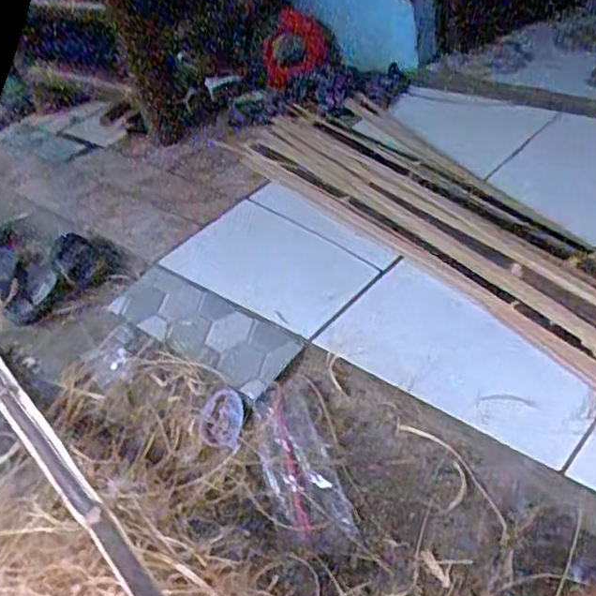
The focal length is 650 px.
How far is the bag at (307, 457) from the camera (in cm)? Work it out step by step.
Endpoints: (267, 390), (331, 554)
True span ~ 23.4 cm
Span in the image = sqrt((331 - 267)**2 + (554 - 390)**2) = 176 px
Depth = focal length * true span / span in the image = 650 * 23.4 / 176 = 86.4 cm
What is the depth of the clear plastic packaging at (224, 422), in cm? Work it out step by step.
Endpoints: (223, 387), (223, 448)
True span ~ 8.9 cm
Span in the image = 448 - 387 = 61 px
Depth = focal length * true span / span in the image = 650 * 8.9 / 61 = 94.8 cm
